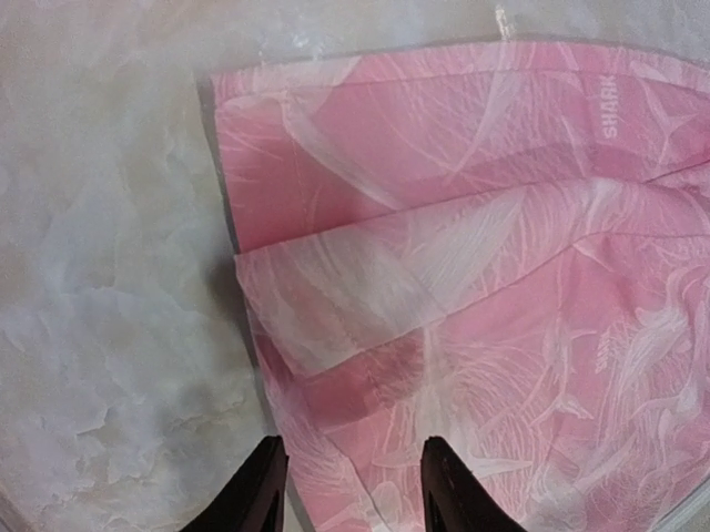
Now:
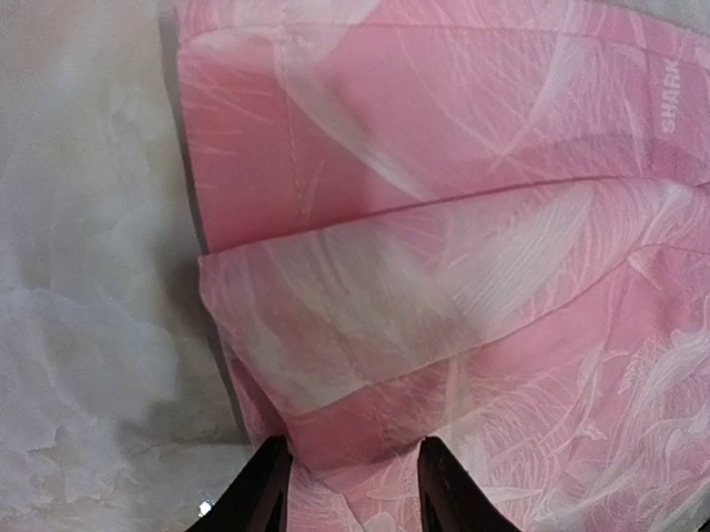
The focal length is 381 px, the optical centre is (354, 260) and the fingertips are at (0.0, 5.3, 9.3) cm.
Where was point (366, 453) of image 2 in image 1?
[365, 410]
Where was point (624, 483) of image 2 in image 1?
[619, 463]
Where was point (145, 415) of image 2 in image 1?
[186, 391]
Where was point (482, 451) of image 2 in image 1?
[469, 421]
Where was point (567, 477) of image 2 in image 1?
[558, 454]
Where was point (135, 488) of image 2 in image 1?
[172, 463]
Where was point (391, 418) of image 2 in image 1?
[382, 379]
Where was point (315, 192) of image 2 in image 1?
[316, 207]
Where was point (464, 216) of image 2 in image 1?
[421, 216]
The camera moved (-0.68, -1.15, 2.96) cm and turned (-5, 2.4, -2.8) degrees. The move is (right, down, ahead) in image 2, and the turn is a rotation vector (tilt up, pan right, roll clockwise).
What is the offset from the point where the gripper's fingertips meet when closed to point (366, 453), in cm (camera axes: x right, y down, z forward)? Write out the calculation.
In image 1: (365, 410)
Lens distortion: too large to triangulate
Depth ≈ 9.1 cm
Right of the camera ≈ 0.3 cm
Down from the camera ≈ 5.1 cm
From the fingertips = (right, down, depth) − fingertips = (0.3, 5.1, 9.1) − (0.0, 5.3, 9.3) = (0.3, -0.2, -0.2) cm
Is that point where the fingertips would close? yes
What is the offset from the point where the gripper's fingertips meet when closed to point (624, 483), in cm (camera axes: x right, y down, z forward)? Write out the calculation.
In image 1: (619, 463)
Lens distortion: too large to triangulate
Depth ≈ 14.3 cm
Right of the camera ≈ 14.4 cm
Down from the camera ≈ 11.9 cm
From the fingertips = (right, down, depth) − fingertips = (14.4, 11.9, 14.3) − (0.0, 5.3, 9.3) = (14.4, 6.6, 5.0) cm
Is that point where the fingertips would close? no
